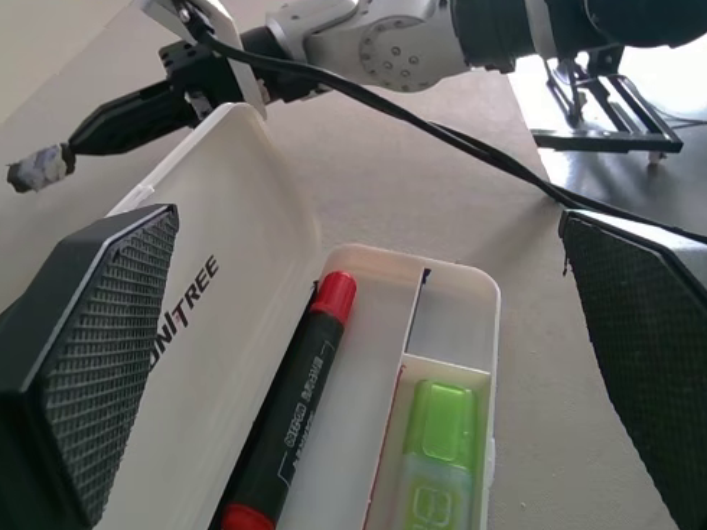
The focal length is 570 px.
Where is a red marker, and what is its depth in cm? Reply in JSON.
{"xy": [254, 507], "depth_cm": 18.2}
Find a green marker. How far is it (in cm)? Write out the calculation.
Pixel: (440, 445)
Opposite edges: (403, 457), (475, 464)
Span in pixels = sqrt((475 - 403)**2 + (464 - 457)**2) = 72 px
Actual span ~ 2.5 cm
Depth = focal length * actual span / span in pixels = 570 * 2.5 / 72 = 19.8 cm
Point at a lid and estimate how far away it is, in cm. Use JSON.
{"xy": [244, 267], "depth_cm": 24.3}
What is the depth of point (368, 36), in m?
0.33
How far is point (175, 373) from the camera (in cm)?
19.8
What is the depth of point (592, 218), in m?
0.09
